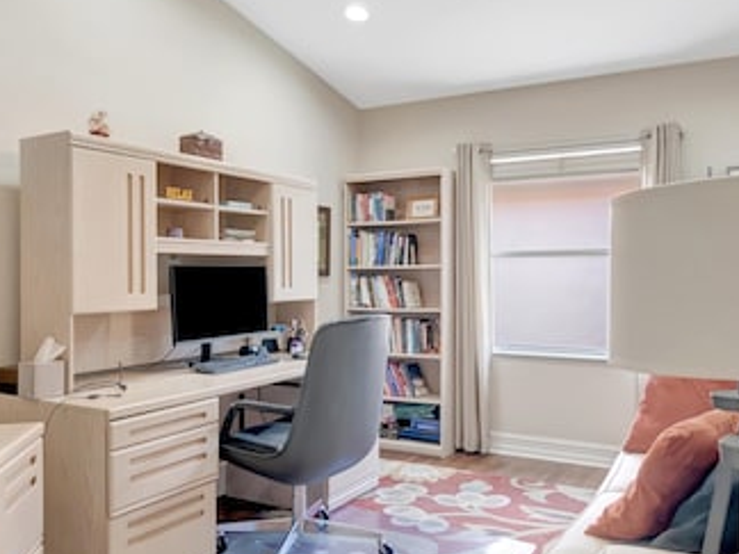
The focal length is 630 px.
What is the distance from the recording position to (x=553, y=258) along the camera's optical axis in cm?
425

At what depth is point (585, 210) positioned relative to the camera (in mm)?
4145

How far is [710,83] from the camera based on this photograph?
3701mm

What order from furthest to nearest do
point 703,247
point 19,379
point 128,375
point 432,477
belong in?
1. point 432,477
2. point 128,375
3. point 19,379
4. point 703,247

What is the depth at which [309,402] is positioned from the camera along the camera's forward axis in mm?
2399

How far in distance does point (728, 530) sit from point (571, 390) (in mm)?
2808

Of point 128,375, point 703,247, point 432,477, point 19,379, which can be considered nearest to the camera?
point 703,247

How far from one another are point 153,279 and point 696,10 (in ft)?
9.87

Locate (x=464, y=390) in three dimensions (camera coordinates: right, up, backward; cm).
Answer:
(66, -79, -426)

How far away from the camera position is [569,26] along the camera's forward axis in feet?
11.5

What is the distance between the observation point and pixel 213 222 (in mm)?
3095

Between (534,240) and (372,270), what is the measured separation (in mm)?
1170

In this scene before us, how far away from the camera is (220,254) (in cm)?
315

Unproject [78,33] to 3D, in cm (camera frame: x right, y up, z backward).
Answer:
(-126, 106, -288)

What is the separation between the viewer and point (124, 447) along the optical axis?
2.19m

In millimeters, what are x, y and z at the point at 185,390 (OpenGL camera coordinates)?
(-717, -456, -2504)

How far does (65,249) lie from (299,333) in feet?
4.94

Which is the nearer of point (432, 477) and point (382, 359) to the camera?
point (382, 359)

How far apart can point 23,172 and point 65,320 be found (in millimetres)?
625

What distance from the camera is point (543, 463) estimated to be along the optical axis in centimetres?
403

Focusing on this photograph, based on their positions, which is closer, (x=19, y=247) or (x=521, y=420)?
(x=19, y=247)

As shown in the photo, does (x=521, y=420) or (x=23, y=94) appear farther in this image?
(x=521, y=420)

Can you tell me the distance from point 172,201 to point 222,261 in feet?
1.97
